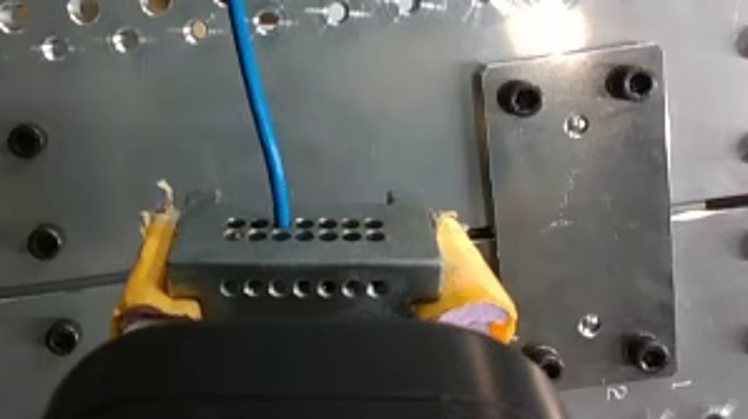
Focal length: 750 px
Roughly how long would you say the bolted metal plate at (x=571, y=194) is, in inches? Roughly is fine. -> 4 inches
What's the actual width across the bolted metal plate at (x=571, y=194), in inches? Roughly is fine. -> 2 inches
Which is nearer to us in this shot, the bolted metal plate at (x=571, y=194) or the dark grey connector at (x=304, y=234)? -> The dark grey connector
